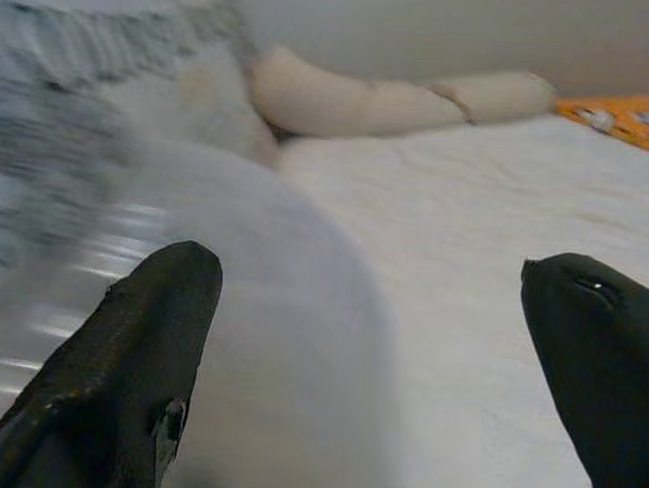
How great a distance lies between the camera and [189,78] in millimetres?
618

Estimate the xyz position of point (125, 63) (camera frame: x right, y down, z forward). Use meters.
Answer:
(-0.179, -0.162, 0.437)

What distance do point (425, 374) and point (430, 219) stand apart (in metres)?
0.338

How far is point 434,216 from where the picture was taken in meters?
0.713

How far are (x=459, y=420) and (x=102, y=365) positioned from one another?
1.131 feet

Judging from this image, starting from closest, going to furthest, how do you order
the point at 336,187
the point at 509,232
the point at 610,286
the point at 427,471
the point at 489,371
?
the point at 610,286
the point at 427,471
the point at 489,371
the point at 509,232
the point at 336,187

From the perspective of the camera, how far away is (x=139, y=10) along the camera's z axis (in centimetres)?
51.7

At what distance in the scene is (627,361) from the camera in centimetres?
6.9

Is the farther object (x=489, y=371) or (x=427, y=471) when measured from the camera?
(x=489, y=371)

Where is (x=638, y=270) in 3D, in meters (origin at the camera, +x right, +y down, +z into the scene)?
(0.355, 0.030, 0.541)

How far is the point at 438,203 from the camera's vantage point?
2.482 ft

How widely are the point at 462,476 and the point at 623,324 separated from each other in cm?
28.8

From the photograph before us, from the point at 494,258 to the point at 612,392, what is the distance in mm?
542

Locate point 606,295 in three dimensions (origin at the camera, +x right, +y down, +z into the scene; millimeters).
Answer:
(45, 8, 77)

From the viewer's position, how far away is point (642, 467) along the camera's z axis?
6.7 cm

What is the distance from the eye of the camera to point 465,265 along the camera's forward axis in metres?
0.577

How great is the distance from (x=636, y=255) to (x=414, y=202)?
1.022 feet

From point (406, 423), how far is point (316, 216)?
16.7 cm

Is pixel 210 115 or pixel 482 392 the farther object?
pixel 210 115

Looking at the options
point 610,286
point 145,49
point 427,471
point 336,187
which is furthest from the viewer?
point 336,187

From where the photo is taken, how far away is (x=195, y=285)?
8.9 cm

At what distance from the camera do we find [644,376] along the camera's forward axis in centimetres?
6.6

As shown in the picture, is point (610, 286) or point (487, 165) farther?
point (487, 165)
